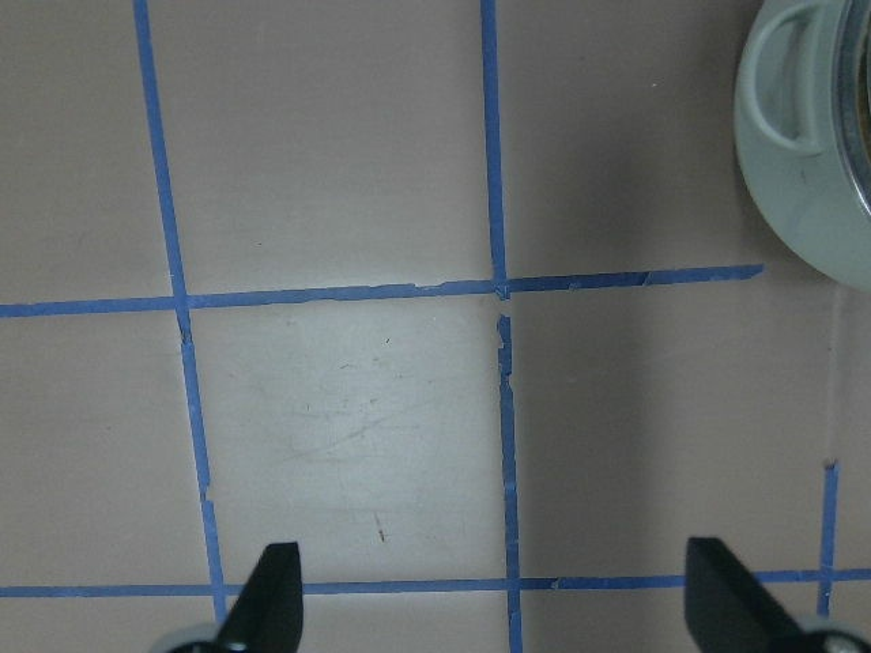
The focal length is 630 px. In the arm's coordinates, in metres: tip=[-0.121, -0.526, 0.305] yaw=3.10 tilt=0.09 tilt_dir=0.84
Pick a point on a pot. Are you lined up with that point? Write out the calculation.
Pot: at (803, 139)
Where the gripper would land: (480, 332)
Offset right in the image ~ 0.162 m
Offset up in the image ~ 0.122 m
Image right, in the arm's axes = (cos(yaw), sin(yaw)) = (cos(3.10), sin(3.10)) = (-0.999, 0.042)
Image up, in the arm's axes = (-sin(yaw), cos(yaw)) = (-0.042, -0.999)
Move = offset right * image right + offset up * image up = 0.162 * (-0.999, 0.042) + 0.122 * (-0.042, -0.999) = (-0.167, -0.115) m
Goal = tip + move = (-0.121, -0.526) + (-0.167, -0.115) = (-0.288, -0.641) m
Distance to move = sqrt((-0.167)**2 + (-0.115)**2) = 0.203 m
Lined up (within 0.02 m)? 0.203 >= 0.02, so no
